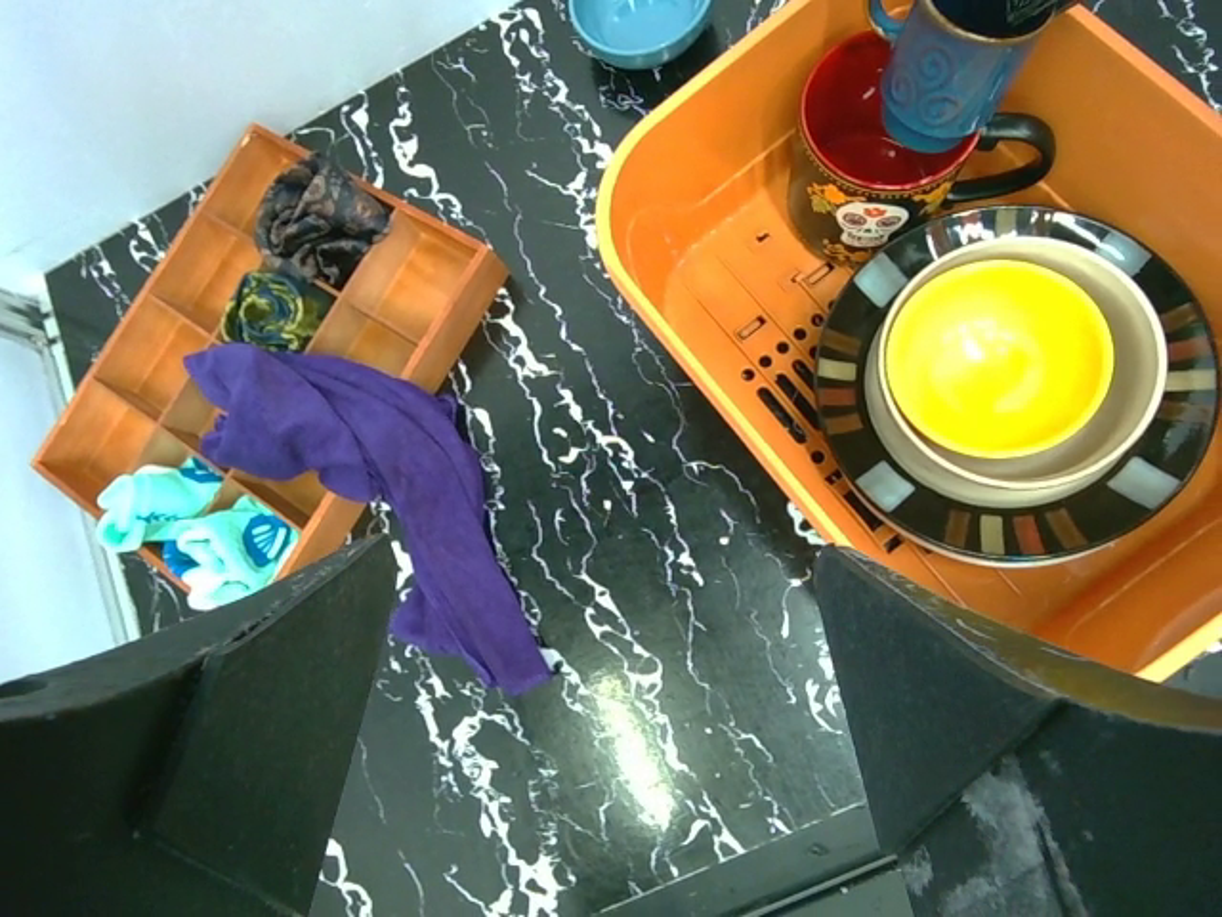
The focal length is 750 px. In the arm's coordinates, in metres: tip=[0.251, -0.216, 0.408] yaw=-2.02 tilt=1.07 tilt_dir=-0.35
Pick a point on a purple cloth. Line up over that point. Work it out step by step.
Purple cloth: at (329, 415)
Going straight down, the gripper lands at: (708, 599)
Offset right in the picture ~ -0.263 m
Offset up in the picture ~ 0.125 m
Picture right, in the arm's axes = (cos(yaw), sin(yaw)) = (cos(-2.02), sin(-2.02)) = (-0.434, -0.901)
Picture up, in the arm's axes = (-sin(yaw), cos(yaw)) = (0.901, -0.434)
Move = offset right * picture right + offset up * picture up = -0.263 * (-0.434, -0.901) + 0.125 * (0.901, -0.434) = (0.227, 0.183) m
New position = tip + move = (0.251, -0.216) + (0.227, 0.183) = (0.478, -0.033) m
Length of the move = sqrt(0.227**2 + 0.183**2) = 0.292 m
Lined up before the move (within 0.02 m)? 0.292 >= 0.02, so no
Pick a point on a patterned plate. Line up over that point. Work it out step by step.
Patterned plate: at (1058, 530)
Going straight down, the gripper lands at: (708, 599)
Offset right in the picture ~ 0.206 m
Offset up in the picture ~ 0.038 m
Picture right, in the arm's axes = (cos(yaw), sin(yaw)) = (cos(-2.02), sin(-2.02)) = (-0.434, -0.901)
Picture up, in the arm's axes = (-sin(yaw), cos(yaw)) = (0.901, -0.434)
Move = offset right * picture right + offset up * picture up = 0.206 * (-0.434, -0.901) + 0.038 * (0.901, -0.434) = (-0.055, -0.202) m
New position = tip + move = (0.251, -0.216) + (-0.055, -0.202) = (0.196, -0.418) m
Length of the move = sqrt((-0.055)**2 + (-0.202)**2) = 0.209 m
Lined up before the move (within 0.02 m)? 0.209 >= 0.02, so no
